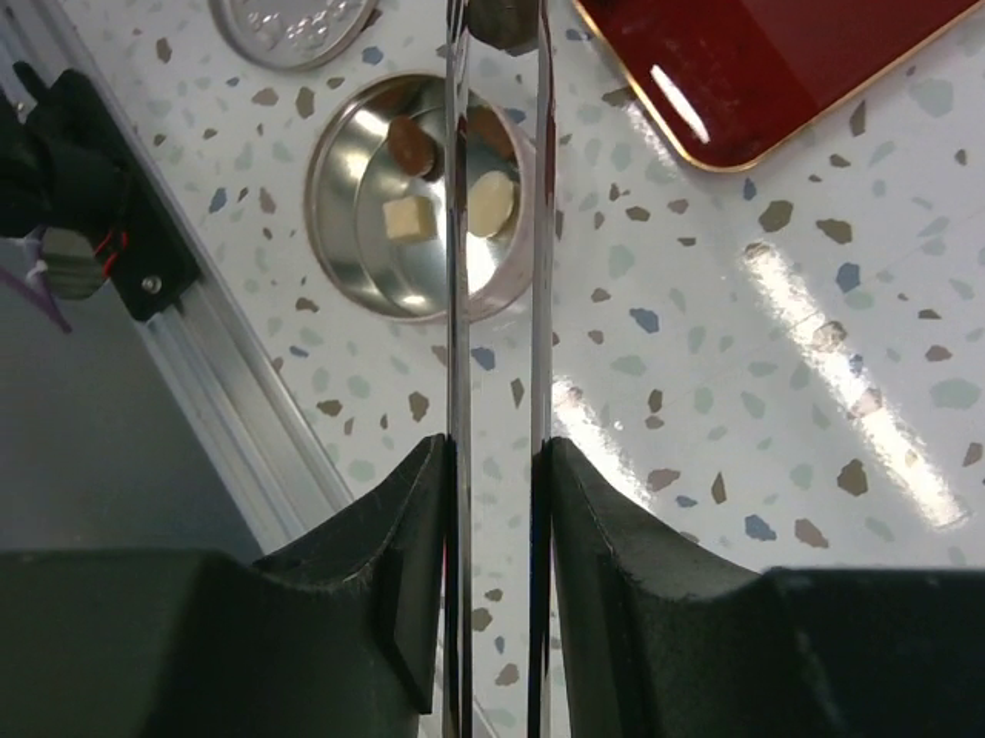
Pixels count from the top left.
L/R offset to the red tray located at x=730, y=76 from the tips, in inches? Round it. It comes to 5 inches right.
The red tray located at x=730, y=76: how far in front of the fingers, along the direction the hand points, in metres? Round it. The red tray located at x=730, y=76 is 0.25 metres ahead.
